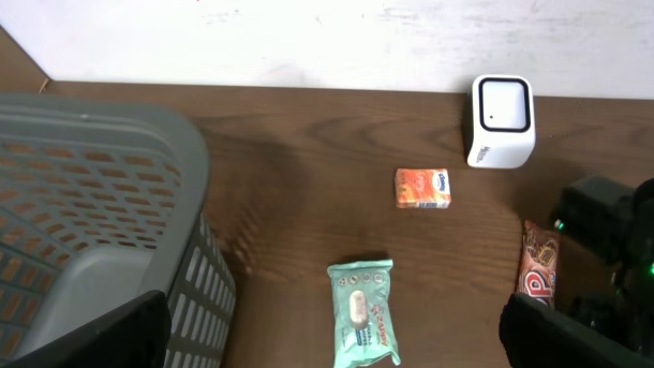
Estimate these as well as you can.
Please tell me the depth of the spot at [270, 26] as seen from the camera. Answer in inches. 21.4 inches
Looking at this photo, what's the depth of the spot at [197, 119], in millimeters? 616 millimeters
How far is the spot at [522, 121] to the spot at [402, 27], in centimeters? 22.5 centimeters
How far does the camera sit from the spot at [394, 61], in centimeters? 58.0 centimeters
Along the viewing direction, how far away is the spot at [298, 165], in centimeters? 55.8 centimeters
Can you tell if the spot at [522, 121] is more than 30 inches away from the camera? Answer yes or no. no
